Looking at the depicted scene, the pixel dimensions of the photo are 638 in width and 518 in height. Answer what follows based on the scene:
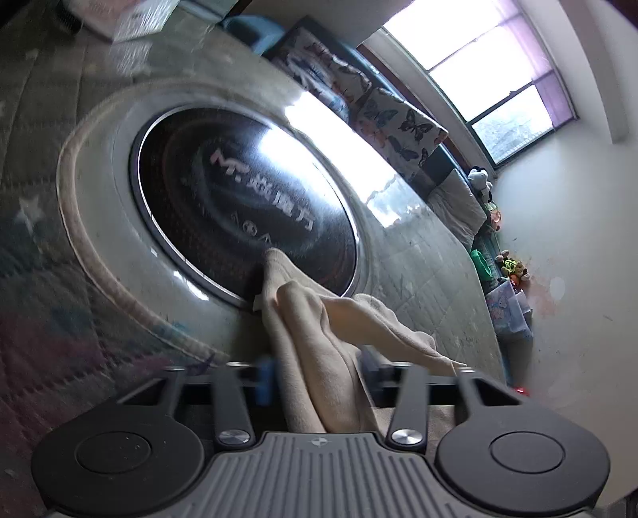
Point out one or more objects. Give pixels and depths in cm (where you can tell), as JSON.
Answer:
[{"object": "beige cloth", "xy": [311, 339], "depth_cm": 15.3}, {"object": "marble table", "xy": [419, 259], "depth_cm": 43.9}, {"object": "round black glass plate", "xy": [239, 191]}]

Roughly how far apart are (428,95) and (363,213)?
267.2 cm

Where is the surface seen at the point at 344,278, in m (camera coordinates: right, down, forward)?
(0.021, -0.003, 0.275)

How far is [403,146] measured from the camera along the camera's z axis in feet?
6.032

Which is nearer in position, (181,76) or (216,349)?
(216,349)

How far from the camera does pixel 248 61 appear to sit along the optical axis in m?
0.369

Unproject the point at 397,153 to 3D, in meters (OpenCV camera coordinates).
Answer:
(0.522, -0.879, 1.857)

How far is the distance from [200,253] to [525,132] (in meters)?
3.651

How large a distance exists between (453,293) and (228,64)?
0.527 meters

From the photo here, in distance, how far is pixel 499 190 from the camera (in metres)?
2.704

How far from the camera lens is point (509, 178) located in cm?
265.1

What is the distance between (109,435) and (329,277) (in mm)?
222

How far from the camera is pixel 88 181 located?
0.132m

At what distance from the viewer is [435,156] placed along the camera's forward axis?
201.0 centimetres

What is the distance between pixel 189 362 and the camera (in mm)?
138

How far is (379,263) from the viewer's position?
1.100ft

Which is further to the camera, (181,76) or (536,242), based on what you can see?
(536,242)

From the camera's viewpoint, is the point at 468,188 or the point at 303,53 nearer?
the point at 303,53
